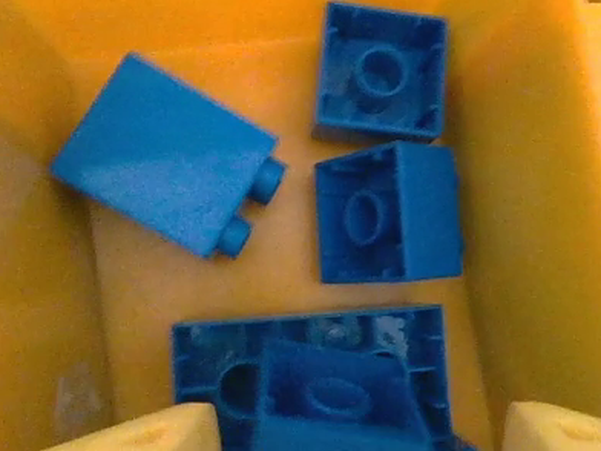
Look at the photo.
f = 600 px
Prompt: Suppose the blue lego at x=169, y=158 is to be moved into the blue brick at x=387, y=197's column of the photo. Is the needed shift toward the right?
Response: Yes

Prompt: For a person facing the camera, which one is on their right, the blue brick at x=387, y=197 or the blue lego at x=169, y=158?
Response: The blue lego

